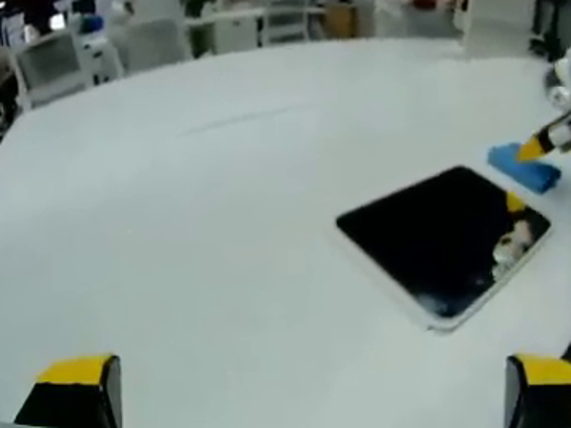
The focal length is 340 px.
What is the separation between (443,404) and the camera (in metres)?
0.191

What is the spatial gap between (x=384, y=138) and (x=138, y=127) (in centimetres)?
45.1

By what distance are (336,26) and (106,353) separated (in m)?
4.829

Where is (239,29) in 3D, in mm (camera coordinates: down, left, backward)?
(-1634, 426, -2698)

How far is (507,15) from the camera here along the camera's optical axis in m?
1.051

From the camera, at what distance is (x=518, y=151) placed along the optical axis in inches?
16.04

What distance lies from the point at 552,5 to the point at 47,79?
322.1cm

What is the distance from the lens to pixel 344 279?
0.959 feet

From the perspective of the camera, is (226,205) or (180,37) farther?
(180,37)

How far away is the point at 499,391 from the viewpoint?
189mm

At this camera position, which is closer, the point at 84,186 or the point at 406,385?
the point at 406,385

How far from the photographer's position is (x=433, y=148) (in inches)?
18.94

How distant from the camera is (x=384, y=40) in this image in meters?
1.313

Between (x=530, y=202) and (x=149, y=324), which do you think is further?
(x=530, y=202)

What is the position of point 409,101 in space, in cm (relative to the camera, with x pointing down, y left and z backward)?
(-23.5, -25.8, -65.2)

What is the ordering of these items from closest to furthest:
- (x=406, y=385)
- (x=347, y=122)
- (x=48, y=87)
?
(x=406, y=385)
(x=347, y=122)
(x=48, y=87)

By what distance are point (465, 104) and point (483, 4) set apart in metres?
0.732

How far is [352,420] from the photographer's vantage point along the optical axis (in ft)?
0.628

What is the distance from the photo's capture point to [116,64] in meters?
1.603

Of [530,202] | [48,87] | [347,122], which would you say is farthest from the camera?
[48,87]

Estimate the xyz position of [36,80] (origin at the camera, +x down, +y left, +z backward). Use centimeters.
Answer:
(-76.2, 147.3, -148.1)

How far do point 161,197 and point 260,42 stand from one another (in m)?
3.007

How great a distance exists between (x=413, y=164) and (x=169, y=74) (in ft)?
2.664
